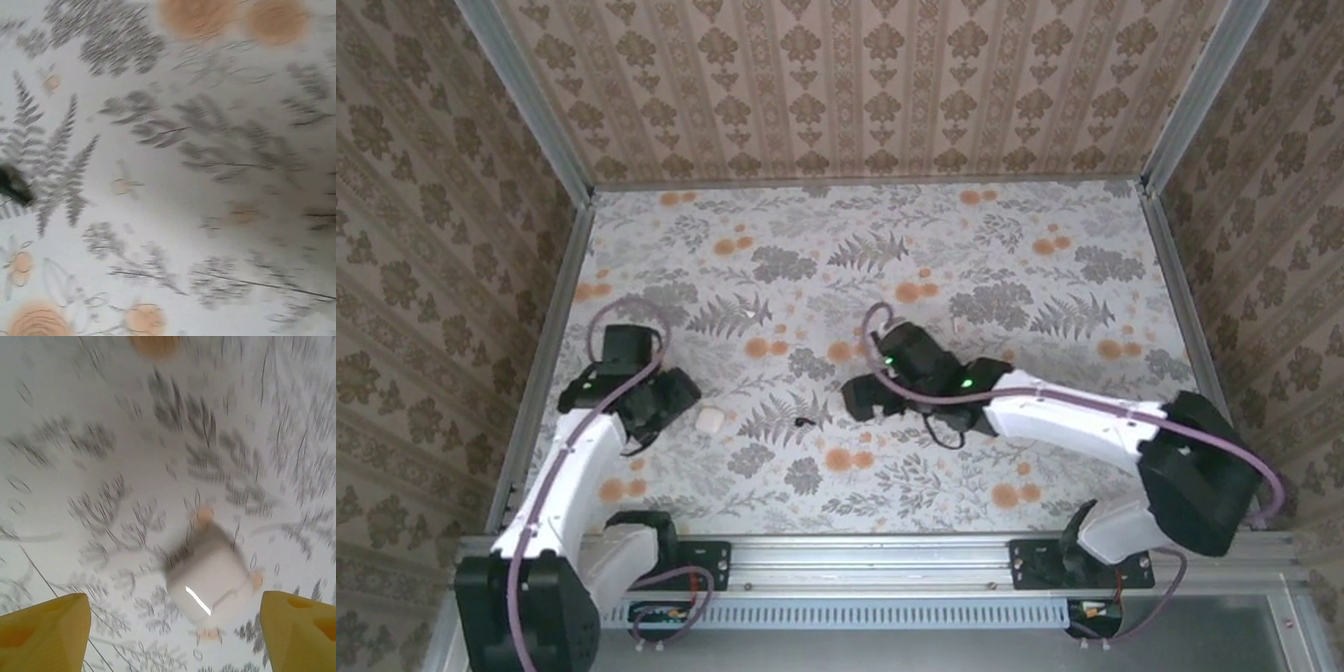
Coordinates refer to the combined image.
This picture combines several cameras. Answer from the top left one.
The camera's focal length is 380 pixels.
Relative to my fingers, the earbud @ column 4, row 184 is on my left.
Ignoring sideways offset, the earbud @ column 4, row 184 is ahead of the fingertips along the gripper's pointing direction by 10.4 cm.
